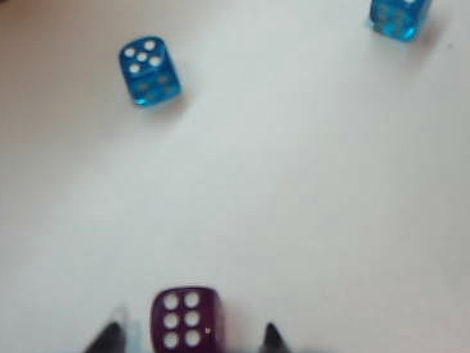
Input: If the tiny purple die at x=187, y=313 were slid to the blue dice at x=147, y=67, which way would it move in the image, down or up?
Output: up
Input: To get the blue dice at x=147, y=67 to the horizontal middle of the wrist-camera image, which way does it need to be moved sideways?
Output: right
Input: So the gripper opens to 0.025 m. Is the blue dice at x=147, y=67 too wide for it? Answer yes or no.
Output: no
